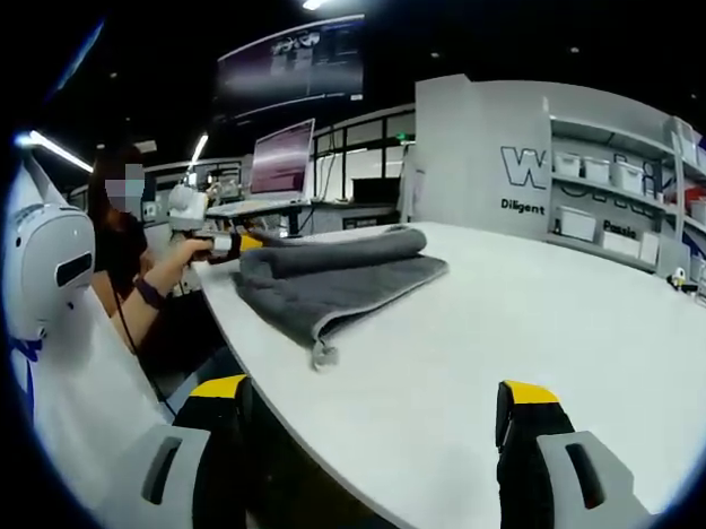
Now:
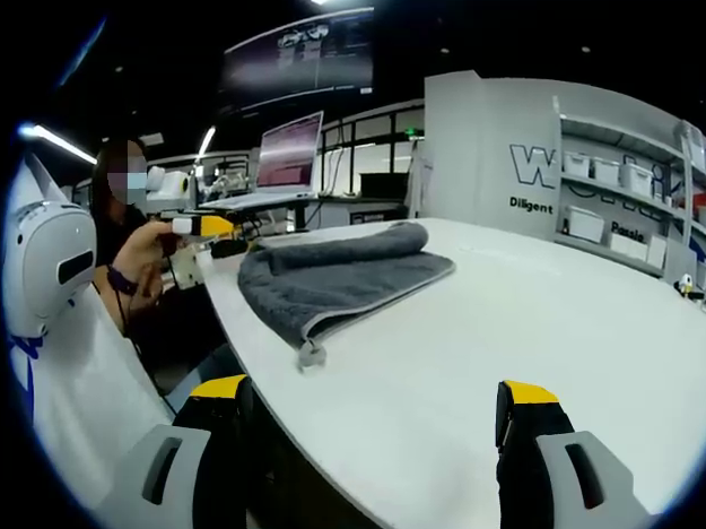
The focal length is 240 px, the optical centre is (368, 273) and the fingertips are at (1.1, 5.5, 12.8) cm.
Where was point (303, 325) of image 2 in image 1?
[313, 326]
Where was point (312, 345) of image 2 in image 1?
[323, 345]
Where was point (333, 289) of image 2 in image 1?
[337, 291]
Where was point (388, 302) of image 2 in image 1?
[389, 302]
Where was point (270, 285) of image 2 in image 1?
[273, 288]
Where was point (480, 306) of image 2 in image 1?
[474, 304]
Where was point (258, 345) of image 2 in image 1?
[265, 346]
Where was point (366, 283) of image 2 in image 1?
[368, 284]
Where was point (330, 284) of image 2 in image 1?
[333, 285]
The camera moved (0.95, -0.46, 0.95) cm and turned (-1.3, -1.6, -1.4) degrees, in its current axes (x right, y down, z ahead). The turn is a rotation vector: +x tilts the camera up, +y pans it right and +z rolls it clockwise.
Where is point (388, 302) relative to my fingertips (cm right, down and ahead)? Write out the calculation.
In image 1: (389, 302)
Lens distortion: small
Corrected for the turn = (389, 302) rotated by (1.3, 1.6, 1.4) degrees = (395, 297)
Disparity in x = 395 - 388 = 7 px, too small to triangulate
Estimated depth ≈ 31.5 cm
Right of the camera ≈ 2.5 cm
Down from the camera ≈ 3.9 cm
From the fingertips = (right, down, depth) - fingertips = (2.5, 3.9, 31.5) - (1.1, 5.5, 12.8) = (1.4, -1.6, 18.7) cm
Between the fingers? no
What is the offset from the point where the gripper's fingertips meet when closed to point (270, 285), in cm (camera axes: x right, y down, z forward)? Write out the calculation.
In image 1: (273, 288)
Lens distortion: small
Corrected for the turn = (273, 288) rotated by (1.3, 1.6, 1.4) degrees = (280, 280)
Disparity in x = 280 - 270 = 10 px
Pixels from centre = 280 - 368 = -88 px
Depth = (focal length * move right - pixels from centre * move ahead) / disparity = (240 * 0.95 - (-88) * 0.95) / 10 = (228 - (-83.6)) / 10 = 311.6 / 10 = 31.2 cm
Right of the camera ≈ -13.6 cm
Down from the camera ≈ 1.7 cm
From the fingertips = (right, down, depth) - fingertips = (-13.6, 1.7, 31.2) - (1.1, 5.5, 12.8) = (-14.7, -3.8, 18.4) cm
Between the fingers? no
